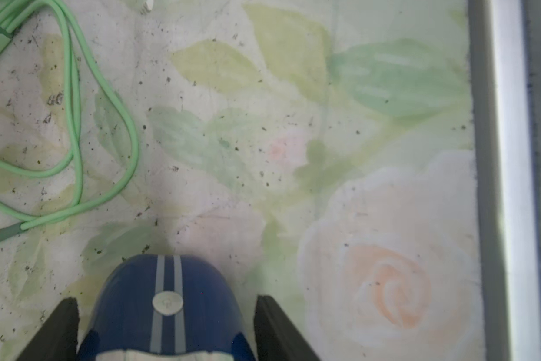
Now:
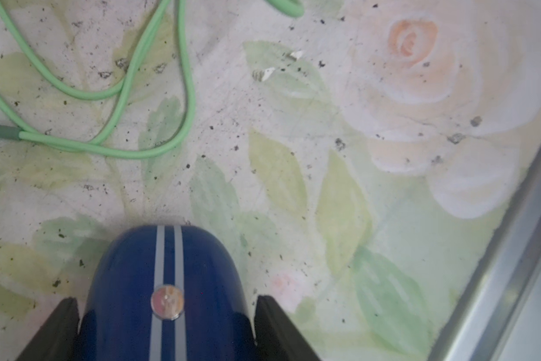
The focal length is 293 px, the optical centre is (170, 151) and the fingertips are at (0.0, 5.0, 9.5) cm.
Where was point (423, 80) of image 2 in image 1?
out of view
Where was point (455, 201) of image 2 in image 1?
out of view
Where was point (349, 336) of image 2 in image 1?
[373, 141]
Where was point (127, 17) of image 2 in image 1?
[32, 65]
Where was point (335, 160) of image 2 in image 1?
[253, 8]
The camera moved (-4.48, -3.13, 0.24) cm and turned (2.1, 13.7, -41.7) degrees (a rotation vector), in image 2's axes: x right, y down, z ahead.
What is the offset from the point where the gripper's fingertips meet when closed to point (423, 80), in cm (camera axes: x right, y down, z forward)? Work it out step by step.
Same point in image 1: out of view, so can't triangulate
Depth by eye ≈ 15.6 cm
Right of the camera ≈ 13.5 cm
Down from the camera ≈ -3.5 cm
Offset = (right, down, depth) - fingertips = (13.5, -3.5, 15.6) - (0.0, 5.0, 9.5) = (13.5, -8.5, 6.1) cm
Would closing now pinch that exact spot? no
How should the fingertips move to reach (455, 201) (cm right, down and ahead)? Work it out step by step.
Same point in image 1: out of view, so can't triangulate
Depth by eye ≈ 14.4 cm
Right of the camera ≈ 14.1 cm
Down from the camera ≈ 2.3 cm
Offset = (right, down, depth) - fingertips = (14.1, 2.3, 14.4) - (0.0, 5.0, 9.5) = (14.1, -2.7, 4.9) cm
Would closing now pinch that exact spot? no
